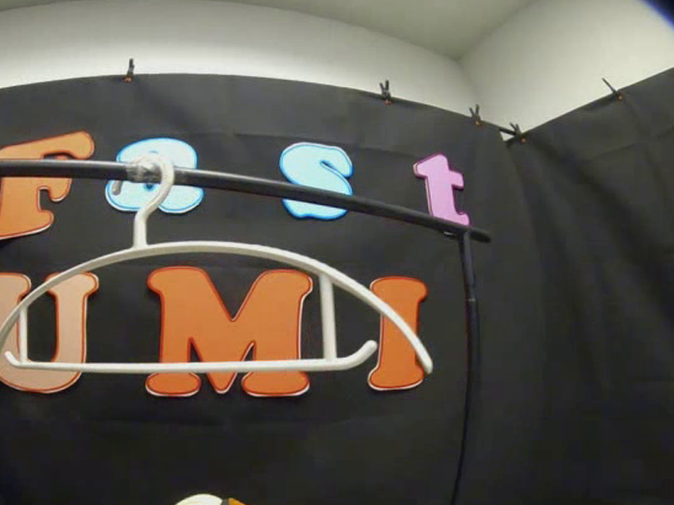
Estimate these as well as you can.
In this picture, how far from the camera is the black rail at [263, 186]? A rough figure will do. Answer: 379 millimetres or so.
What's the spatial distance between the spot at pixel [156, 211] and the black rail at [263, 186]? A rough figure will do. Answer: Roughly 648 millimetres in a straight line.
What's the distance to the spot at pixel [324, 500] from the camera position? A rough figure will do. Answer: Close to 812 millimetres.
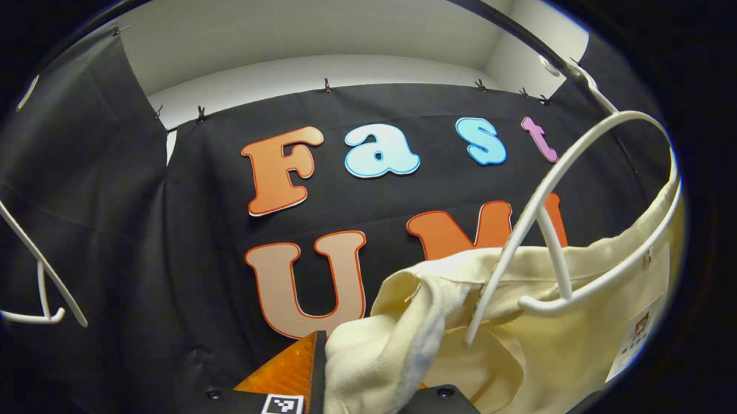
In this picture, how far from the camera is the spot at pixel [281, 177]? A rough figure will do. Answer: 664 millimetres or so.
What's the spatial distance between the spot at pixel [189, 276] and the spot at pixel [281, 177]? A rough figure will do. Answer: Roughly 442 millimetres in a straight line.
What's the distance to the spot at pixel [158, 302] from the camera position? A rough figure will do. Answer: Close to 391 millimetres.
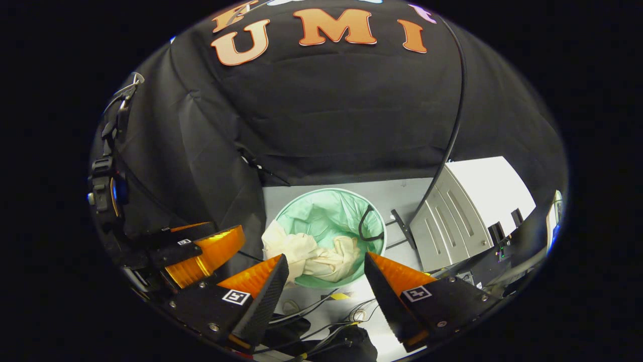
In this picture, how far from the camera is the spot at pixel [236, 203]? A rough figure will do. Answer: 917 millimetres or so.
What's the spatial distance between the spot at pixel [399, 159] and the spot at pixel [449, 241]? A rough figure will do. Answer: Roughly 642 millimetres in a straight line.
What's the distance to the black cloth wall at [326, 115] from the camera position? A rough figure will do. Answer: Close to 773 millimetres.
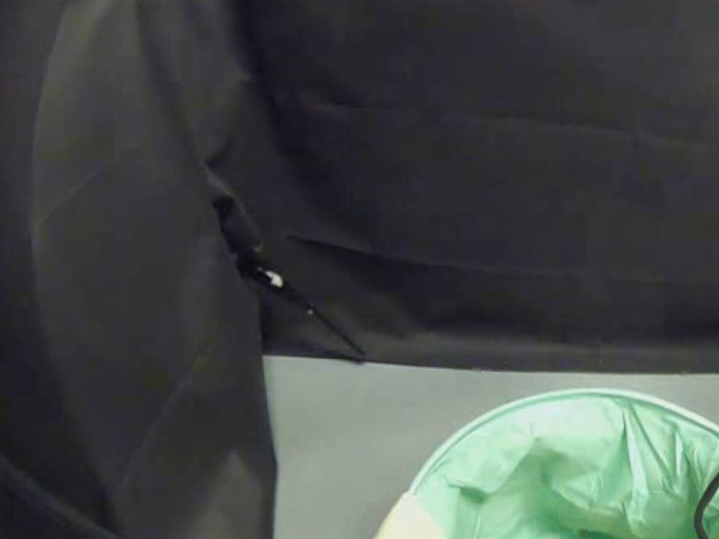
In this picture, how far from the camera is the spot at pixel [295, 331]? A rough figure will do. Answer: 1001 millimetres or so.
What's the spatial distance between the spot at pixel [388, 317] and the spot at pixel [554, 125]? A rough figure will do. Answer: Roughly 467 millimetres in a straight line.
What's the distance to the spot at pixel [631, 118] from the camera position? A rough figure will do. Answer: Close to 643 millimetres.
